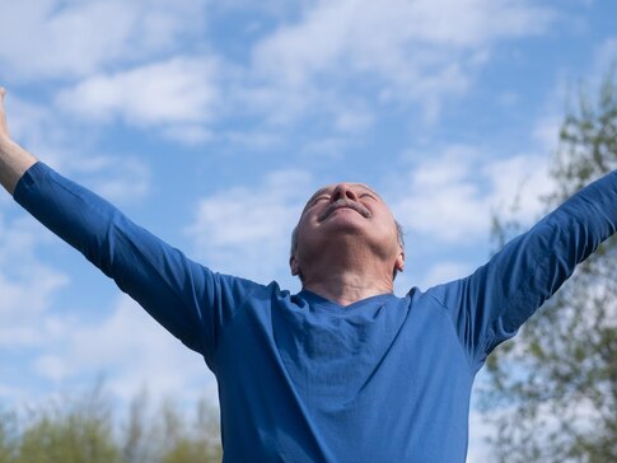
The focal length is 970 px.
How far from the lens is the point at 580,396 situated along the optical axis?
15.4 m

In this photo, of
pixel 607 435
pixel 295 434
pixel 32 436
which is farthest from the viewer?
pixel 32 436

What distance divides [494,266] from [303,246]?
593 mm

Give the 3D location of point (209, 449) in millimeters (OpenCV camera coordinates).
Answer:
(-4170, 9176, 41017)

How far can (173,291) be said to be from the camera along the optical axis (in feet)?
9.07

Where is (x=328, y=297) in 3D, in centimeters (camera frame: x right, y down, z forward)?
(6, 20, 294)

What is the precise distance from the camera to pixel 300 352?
2647 millimetres

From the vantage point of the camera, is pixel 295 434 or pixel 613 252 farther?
pixel 613 252

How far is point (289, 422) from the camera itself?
252 cm

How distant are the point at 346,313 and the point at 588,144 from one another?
14.3m

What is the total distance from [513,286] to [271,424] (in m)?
0.85

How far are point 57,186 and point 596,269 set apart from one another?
14.1m

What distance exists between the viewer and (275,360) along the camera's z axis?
2624 mm

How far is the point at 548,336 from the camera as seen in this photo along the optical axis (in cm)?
1551

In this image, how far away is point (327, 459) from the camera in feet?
8.03

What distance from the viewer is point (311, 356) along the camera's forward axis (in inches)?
104

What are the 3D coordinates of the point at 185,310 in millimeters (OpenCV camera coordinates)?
(-350, 226, 2774)

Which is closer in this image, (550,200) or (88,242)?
(88,242)

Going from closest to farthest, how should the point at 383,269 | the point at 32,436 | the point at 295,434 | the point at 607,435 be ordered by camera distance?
1. the point at 295,434
2. the point at 383,269
3. the point at 607,435
4. the point at 32,436

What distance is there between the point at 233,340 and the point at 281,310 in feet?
0.54

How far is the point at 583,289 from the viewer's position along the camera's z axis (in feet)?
51.3

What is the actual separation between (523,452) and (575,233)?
13.4 meters

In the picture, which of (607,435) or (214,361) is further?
(607,435)
